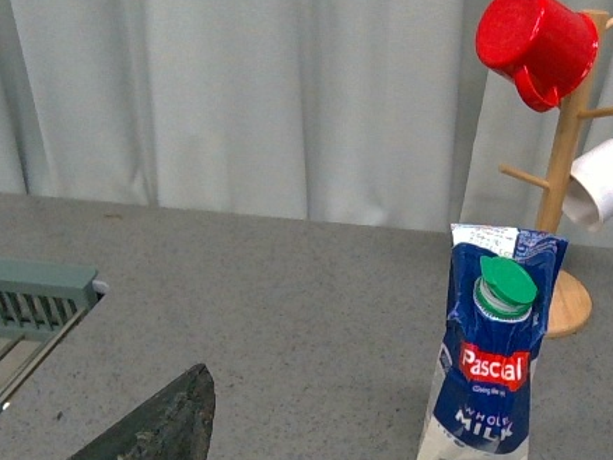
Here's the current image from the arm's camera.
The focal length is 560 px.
### The glossy red cup at (539, 44) width? Roughly is fine.
approximately 9 centimeters

### Depth estimate for the glossy red cup at (539, 44), please. Roughly is fine.
approximately 40 centimeters

